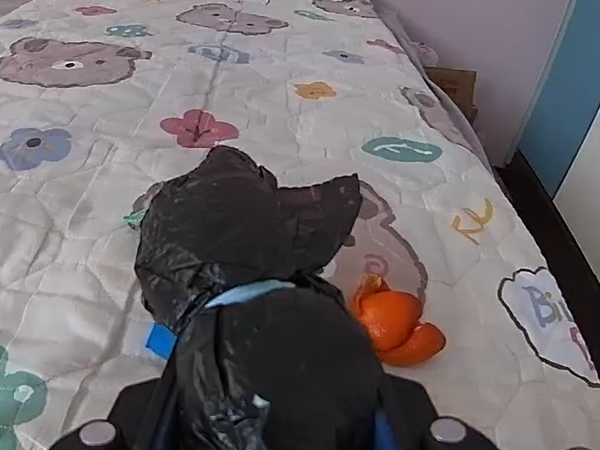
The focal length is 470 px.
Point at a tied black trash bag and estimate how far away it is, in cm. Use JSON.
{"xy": [279, 376], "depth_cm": 8.7}
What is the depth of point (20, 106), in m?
0.474
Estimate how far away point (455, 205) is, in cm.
45.6
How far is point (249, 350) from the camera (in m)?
0.090
